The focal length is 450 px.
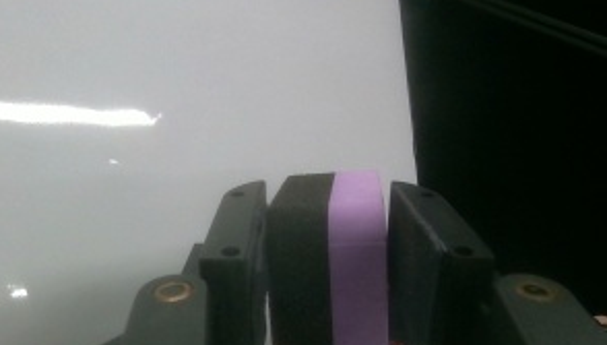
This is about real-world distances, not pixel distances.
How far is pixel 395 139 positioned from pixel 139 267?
0.232 meters

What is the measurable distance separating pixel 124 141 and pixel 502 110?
2.193 ft

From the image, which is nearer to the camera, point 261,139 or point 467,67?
point 261,139

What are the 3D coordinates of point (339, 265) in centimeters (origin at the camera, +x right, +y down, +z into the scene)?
(0.7, 1.9, 9.3)

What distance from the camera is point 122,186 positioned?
0.192 metres

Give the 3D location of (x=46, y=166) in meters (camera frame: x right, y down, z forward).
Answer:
(-0.100, -0.002, 0.170)

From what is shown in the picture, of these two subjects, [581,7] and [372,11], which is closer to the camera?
[372,11]

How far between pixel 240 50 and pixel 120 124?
0.287 feet

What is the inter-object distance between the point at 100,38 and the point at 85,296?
0.110 metres

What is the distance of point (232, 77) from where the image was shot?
0.808 ft

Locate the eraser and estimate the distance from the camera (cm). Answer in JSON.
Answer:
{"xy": [358, 286], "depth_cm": 9.2}

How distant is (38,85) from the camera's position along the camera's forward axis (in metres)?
0.173

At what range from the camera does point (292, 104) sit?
0.278 meters

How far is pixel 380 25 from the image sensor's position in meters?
0.365

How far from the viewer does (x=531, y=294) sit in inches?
2.75

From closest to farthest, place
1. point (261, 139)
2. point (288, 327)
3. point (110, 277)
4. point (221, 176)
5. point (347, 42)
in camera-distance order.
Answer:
point (288, 327) → point (110, 277) → point (221, 176) → point (261, 139) → point (347, 42)

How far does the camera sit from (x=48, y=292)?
16.4 cm

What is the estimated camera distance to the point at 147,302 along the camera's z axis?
67mm
